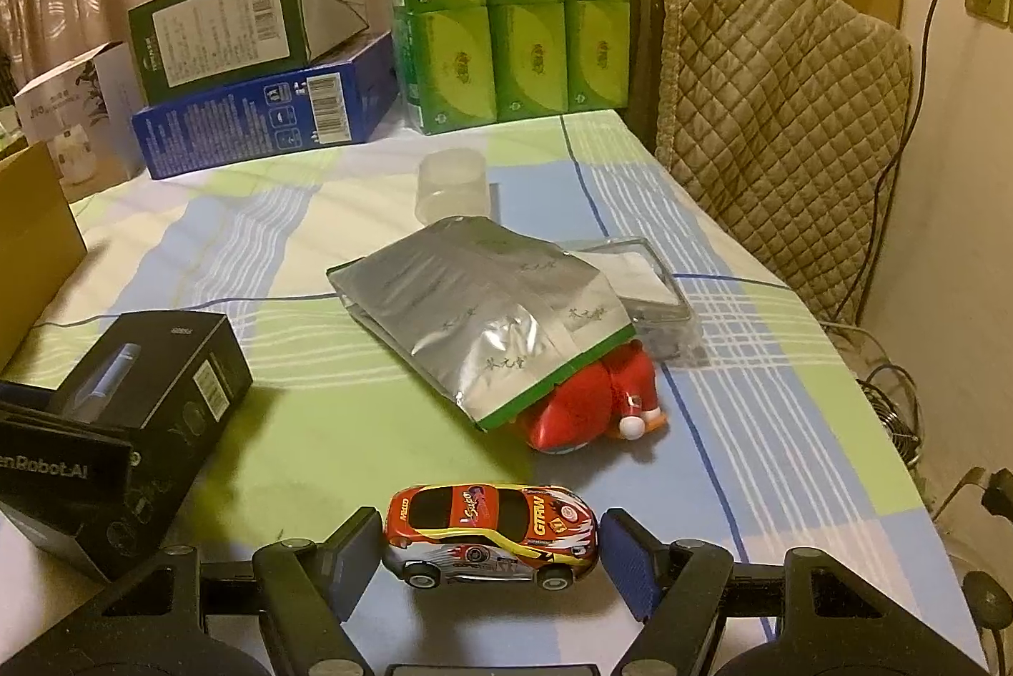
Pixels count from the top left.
What size is the toy car @ (443, 530) along its longest edge? (in metres) Reply in plain English. Answer: I'd put the toy car @ (443, 530) at 0.055 metres.
Which one's further back, the black box @ (165, 375) or the toy car @ (443, 530)? Reply in plain English. Answer: The black box is further away.
Across, is the toy car @ (443, 530) bigger than 0.04 metres? Answer: no
Please give distance of the toy car @ (443, 530) from the red plush toy @ (610, 398). (in metres) Reply in plain English. Answer: Just about 0.098 metres.
